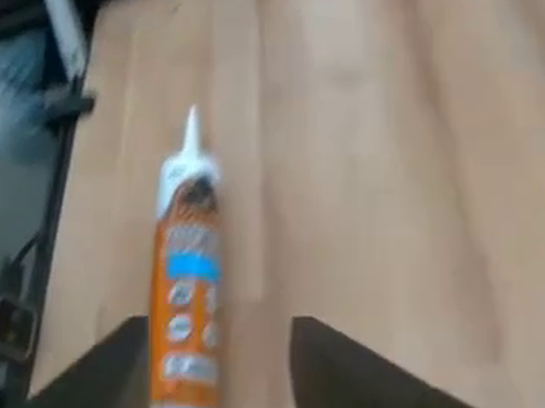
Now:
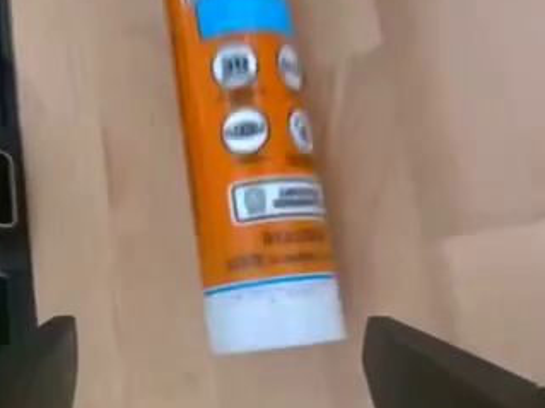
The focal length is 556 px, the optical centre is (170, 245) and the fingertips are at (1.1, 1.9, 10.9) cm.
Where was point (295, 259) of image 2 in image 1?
[196, 402]
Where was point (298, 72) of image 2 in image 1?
[213, 304]
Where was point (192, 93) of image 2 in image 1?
[156, 302]
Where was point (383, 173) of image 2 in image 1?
[253, 367]
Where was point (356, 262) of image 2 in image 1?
out of view
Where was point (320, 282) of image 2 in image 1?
out of view
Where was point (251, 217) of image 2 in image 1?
[173, 375]
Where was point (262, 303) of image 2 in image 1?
out of view
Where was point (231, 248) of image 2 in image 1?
[161, 389]
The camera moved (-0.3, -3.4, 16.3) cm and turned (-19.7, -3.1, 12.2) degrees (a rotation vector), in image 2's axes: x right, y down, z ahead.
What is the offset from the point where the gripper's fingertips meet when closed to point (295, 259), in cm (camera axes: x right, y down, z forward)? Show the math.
Same point in image 1: (196, 402)
Lens distortion: small
Corrected for the turn = (196, 402) rotated by (19.7, 3.1, -12.2) degrees = (237, 197)
Parallax in y = 197 − 259 = -62 px
Pixels from centre = 197 − 245 = -48 px
Depth = (focal length × move down − pixels from centre × move ahead) / parallax = (556 × (-3.4) − (-48) × 16.3) / (-62) = (-1890.4 − (-782.4)) / (-62) = -1108 / (-62) = 17.9 cm
Right of the camera = (x − centre x) × depth / focal length = (295 − 170) × 17.9 / 556 = 4.0 cm
Down from the camera = (y − centre y) × depth / focal length = (259 − 245) × 17.9 / 556 = 0.5 cm
Offset = (right, down, depth) − fingertips = (4.0, 0.5, 17.9) − (1.1, 1.9, 10.9) = (2.9, -1.4, 7.0) cm
If I closed now, would that point be between the fingertips? no
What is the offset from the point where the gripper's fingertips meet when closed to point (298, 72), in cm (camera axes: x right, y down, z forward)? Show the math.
Same point in image 1: (213, 304)
Lens distortion: small
Corrected for the turn = (213, 304) rotated by (19.7, 3.1, -12.2) degrees = (236, 97)
Parallax in x = 236 − 298 = -62 px
Pixels from centre = 236 − 170 = 66 px
Depth = (focal length × move right − pixels from centre × move ahead) / parallax = (556 × (-0.3) − 66 × 16.3) / (-62) = (-166.8 − 1075.8) / (-62) = -1242.6 / (-62) = 20.0 cm
Right of the camera = (x − centre x) × depth / focal length = (298 − 170) × 20.0 / 556 = 4.6 cm
Down from the camera = (y − centre y) × depth / focal length = (72 − 245) × 20.0 / 556 = -6.2 cm
Offset = (right, down, depth) − fingertips = (4.6, -6.2, 20.0) − (1.1, 1.9, 10.9) = (3.5, -8.1, 9.1) cm
If I closed now, would that point be between the fingertips? no
